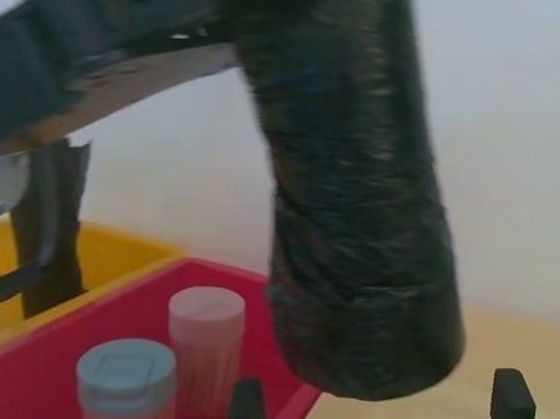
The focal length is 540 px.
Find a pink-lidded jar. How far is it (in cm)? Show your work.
Pixel: (207, 315)
Endpoints: (206, 286), (206, 418)
Size in pixels = 418 − 286 = 132 px
Physical size ≈ 9.1 cm
Depth = focal length × physical size ÷ size in pixels = 540 × 9.1 ÷ 132 = 37.2 cm
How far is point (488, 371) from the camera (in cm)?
42.6
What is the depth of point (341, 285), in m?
0.150
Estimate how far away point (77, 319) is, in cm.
34.7
